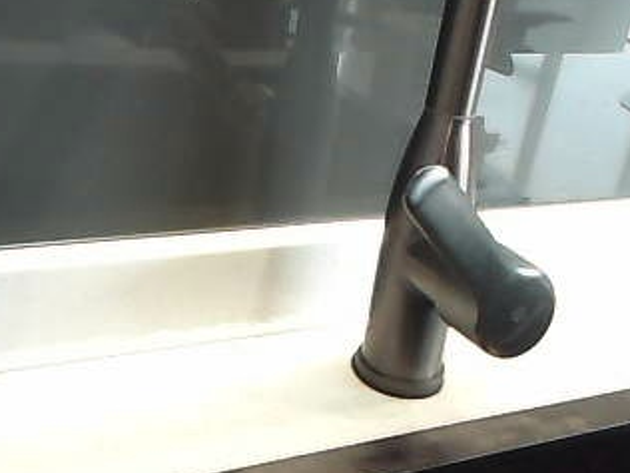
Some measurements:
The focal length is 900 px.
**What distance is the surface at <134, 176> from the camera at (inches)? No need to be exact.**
18 inches

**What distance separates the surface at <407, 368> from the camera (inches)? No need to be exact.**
18 inches

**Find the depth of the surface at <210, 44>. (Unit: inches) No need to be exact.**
17 inches

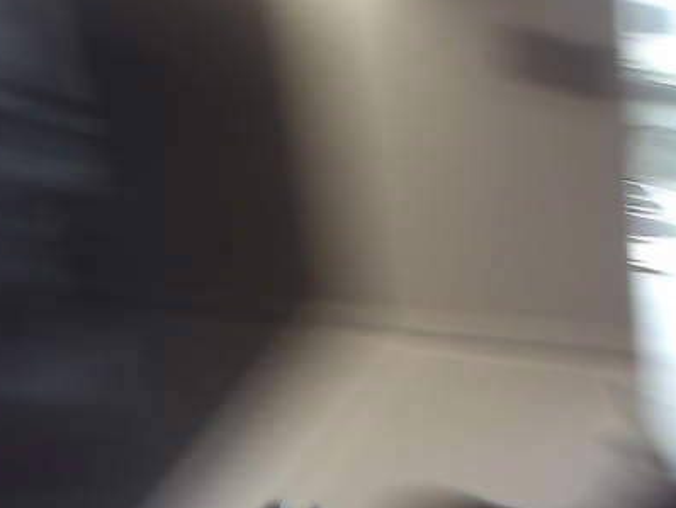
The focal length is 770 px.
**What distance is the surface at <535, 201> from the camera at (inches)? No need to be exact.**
53 inches

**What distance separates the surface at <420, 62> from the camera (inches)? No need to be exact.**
52 inches

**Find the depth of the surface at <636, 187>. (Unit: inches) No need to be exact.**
51 inches

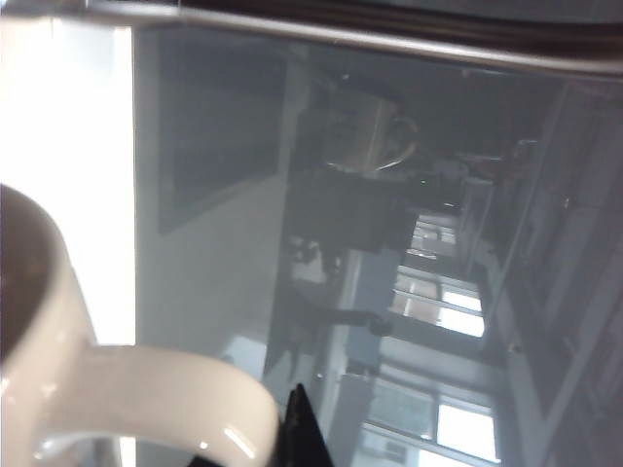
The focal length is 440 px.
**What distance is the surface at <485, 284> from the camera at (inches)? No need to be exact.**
13 inches

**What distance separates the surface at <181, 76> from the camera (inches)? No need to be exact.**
13 inches

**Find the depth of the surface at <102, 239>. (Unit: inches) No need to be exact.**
15 inches

